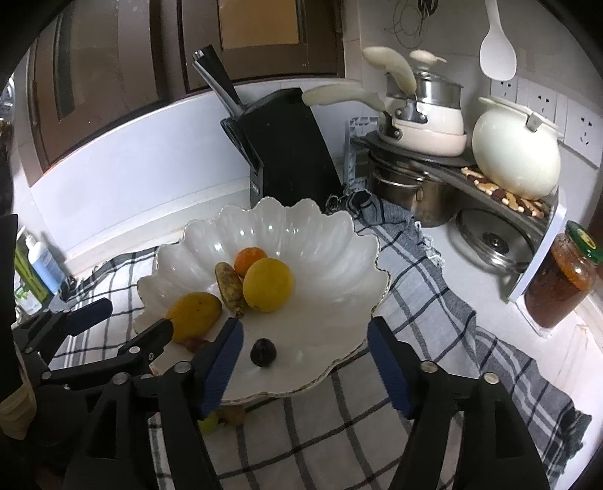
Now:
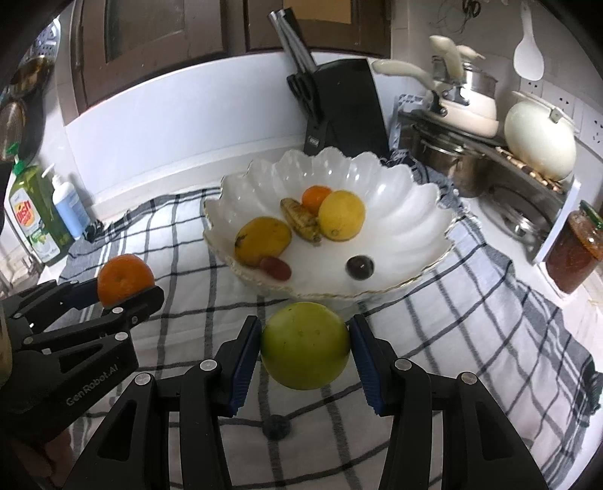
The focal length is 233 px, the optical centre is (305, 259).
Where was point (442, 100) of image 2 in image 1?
[395, 121]
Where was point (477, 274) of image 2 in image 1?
[427, 335]
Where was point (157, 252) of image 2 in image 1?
[116, 317]
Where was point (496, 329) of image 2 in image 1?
hidden
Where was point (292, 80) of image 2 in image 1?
[224, 126]
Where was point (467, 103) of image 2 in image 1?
[426, 120]
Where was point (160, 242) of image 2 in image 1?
[119, 307]
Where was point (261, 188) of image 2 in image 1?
[198, 252]
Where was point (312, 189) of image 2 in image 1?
[243, 254]
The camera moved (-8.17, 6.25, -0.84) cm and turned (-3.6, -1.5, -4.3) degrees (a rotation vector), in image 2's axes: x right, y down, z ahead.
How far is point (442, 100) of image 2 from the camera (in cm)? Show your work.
In image 1: (395, 121)
Lens distortion: too large to triangulate
Estimated depth: about 29.8 cm
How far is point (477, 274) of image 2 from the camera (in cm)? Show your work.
In image 1: (427, 335)
Lens distortion: too large to triangulate
Estimated depth: about 23.6 cm
